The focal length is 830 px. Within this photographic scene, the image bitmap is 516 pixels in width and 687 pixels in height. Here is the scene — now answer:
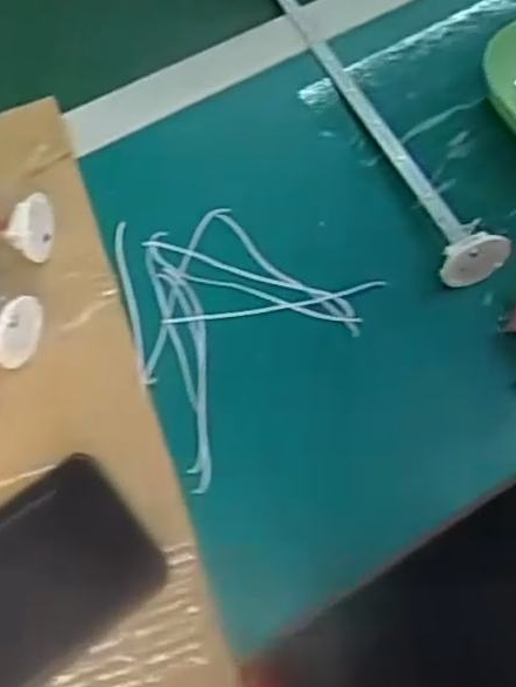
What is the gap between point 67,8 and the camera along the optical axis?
2.335ft

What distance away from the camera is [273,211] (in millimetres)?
510

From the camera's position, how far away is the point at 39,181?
495 mm

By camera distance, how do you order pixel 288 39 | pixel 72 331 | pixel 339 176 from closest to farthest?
1. pixel 72 331
2. pixel 339 176
3. pixel 288 39

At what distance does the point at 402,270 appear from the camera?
0.484 m

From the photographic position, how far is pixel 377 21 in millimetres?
590

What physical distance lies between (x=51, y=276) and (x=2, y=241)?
34 mm

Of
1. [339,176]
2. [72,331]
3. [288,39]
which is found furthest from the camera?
[288,39]

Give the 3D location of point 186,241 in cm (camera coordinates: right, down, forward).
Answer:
(-4.3, -6.2, 49.3)

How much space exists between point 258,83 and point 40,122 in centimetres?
15.0

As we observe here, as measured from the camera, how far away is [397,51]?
0.571 metres

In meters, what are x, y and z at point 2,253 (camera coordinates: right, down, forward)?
(-0.145, -0.051, 0.460)

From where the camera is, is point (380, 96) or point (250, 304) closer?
point (250, 304)

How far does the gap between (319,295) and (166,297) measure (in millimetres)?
88

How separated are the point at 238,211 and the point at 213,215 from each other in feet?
0.053

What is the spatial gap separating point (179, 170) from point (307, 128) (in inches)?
3.62

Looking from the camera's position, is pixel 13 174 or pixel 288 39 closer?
pixel 13 174

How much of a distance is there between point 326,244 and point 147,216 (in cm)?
11.0

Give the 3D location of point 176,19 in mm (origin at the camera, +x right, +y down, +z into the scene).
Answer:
(-70, -283, 697)

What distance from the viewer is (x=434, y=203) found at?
499mm

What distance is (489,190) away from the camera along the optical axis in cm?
52.1

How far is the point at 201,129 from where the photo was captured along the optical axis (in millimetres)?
540

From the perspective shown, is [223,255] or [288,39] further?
[288,39]
